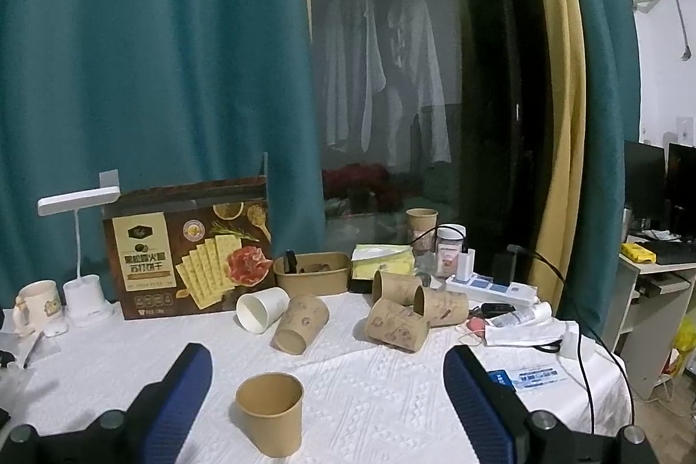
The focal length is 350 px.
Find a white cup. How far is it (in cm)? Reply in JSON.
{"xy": [262, 310], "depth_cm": 60.8}
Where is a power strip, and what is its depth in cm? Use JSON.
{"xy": [490, 290], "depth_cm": 65.1}
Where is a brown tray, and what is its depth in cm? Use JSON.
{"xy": [310, 278], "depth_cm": 72.7}
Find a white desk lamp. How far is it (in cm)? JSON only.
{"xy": [86, 298], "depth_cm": 63.7}
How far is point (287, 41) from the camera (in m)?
0.61
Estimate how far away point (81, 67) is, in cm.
54.4
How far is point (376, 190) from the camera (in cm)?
127.5
